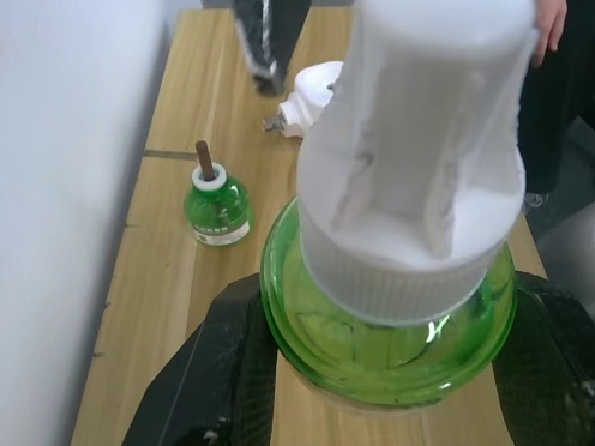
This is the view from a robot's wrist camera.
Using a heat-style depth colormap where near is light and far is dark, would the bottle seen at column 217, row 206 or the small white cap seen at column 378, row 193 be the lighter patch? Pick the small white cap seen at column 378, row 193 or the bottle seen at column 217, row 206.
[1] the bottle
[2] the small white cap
[2]

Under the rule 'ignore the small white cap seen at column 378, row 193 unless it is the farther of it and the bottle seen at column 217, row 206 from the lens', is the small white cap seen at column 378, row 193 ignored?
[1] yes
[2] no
[1]

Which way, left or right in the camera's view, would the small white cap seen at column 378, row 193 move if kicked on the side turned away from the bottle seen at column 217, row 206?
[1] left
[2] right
[1]

